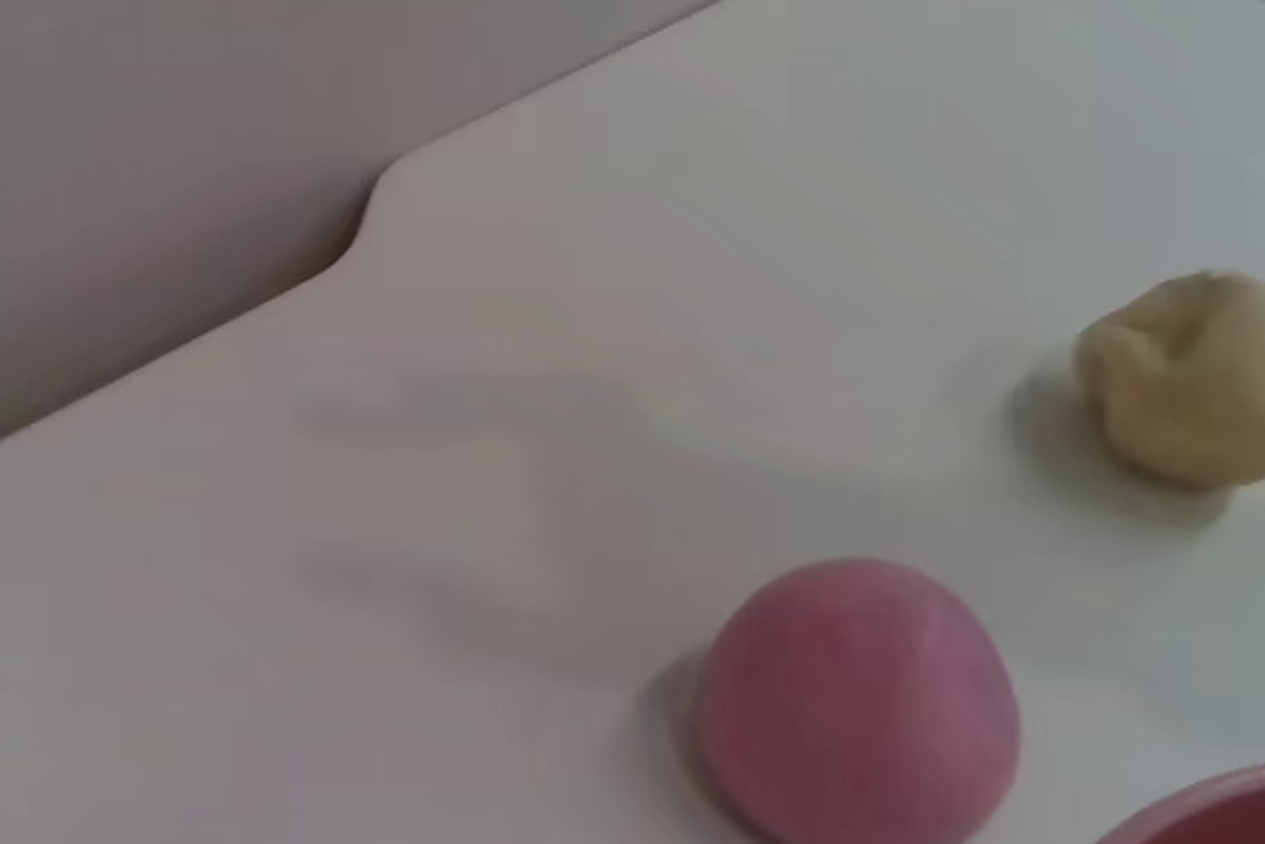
**Question:** How far away from the viewer does the small pink dome-shaped ball at (859, 709) sit?
**Answer:** 33.1 centimetres

**Question:** Measure the width of the small pink dome-shaped ball at (859, 709) from the image.
**Answer:** 6.2 centimetres

